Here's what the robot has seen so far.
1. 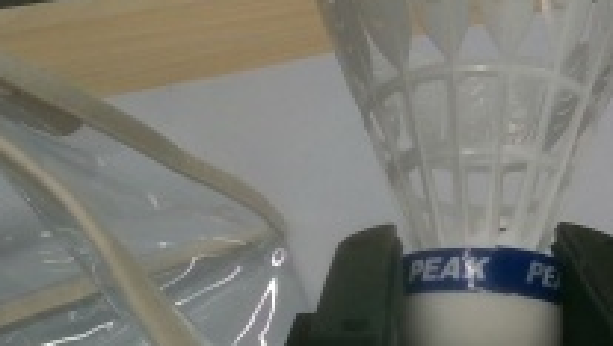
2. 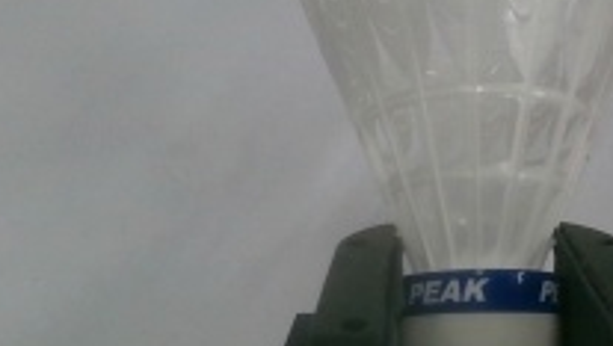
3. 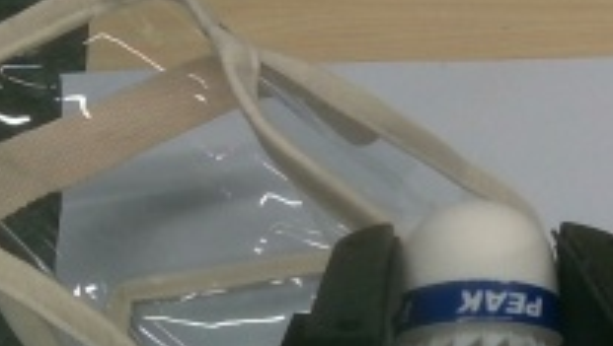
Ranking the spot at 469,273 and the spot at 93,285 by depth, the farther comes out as the spot at 93,285.
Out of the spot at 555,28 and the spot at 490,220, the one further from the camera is the spot at 555,28.
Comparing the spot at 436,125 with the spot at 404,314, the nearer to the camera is the spot at 404,314.
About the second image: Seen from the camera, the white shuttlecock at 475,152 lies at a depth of 2.9 inches.
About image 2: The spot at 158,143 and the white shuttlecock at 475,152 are 4.6 inches apart.
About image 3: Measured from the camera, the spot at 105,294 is 11.9 inches away.
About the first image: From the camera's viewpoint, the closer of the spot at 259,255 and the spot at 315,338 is the spot at 315,338.
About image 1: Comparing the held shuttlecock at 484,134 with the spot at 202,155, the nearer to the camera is the held shuttlecock at 484,134.
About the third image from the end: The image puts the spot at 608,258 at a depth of 3.3 inches.
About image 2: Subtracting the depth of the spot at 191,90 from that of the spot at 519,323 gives -4.3 inches.
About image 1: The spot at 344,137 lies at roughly 15.4 inches from the camera.
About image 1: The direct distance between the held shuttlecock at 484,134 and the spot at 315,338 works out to 1.2 inches.
